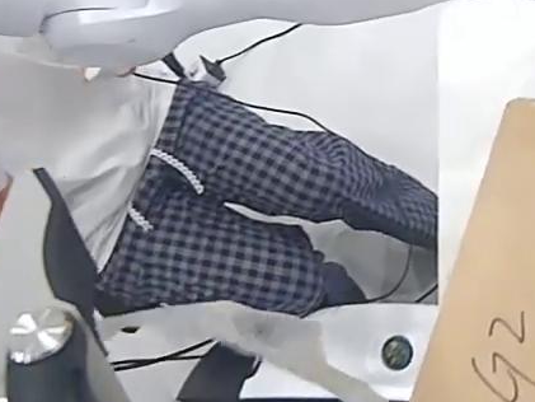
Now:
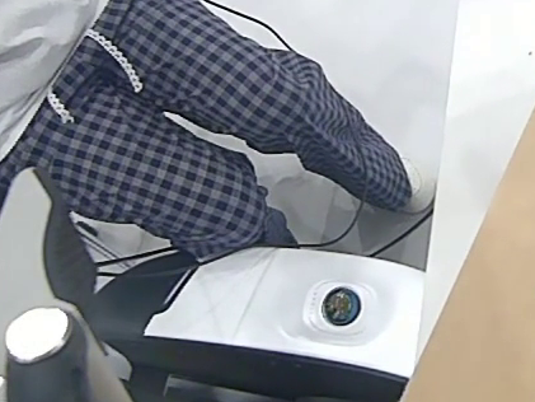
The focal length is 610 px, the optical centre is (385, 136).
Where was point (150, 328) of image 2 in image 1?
[244, 391]
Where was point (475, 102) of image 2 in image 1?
[461, 186]
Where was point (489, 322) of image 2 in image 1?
[442, 396]
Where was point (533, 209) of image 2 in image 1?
[465, 313]
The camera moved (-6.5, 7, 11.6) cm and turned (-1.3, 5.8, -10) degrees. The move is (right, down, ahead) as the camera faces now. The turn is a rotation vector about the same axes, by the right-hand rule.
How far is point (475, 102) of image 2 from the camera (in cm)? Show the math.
Match in image 1: (461, 186)
Lens distortion: small
Without the rotation = (461, 186) rotated by (1.3, -5.8, 10) degrees = (391, 179)
Disparity in x = 391 - 475 = -84 px
Pixels from centre = 391 - 385 = 6 px
Depth = (focal length × move right - pixels from centre × move ahead) / disparity = (610 × (-6.5) - 6 × 11.6) / (-84) = (-3965 - 69.6) / (-84) = -4034.6 / (-84) = 48.0 cm
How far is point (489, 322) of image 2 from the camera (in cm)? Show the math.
Match in image 1: (442, 396)
Lens distortion: small
Without the rotation = (442, 396) rotated by (1.3, -5.8, 10) degrees = (336, 380)
Disparity in x = 336 - 489 = -153 px
Pixels from centre = 336 - 385 = -49 px
Depth = (focal length × move right - pixels from centre × move ahead) / disparity = (610 × (-6.5) - (-49) × 11.6) / (-153) = (-3965 - (-568.4)) / (-153) = -3396.6 / (-153) = 22.2 cm
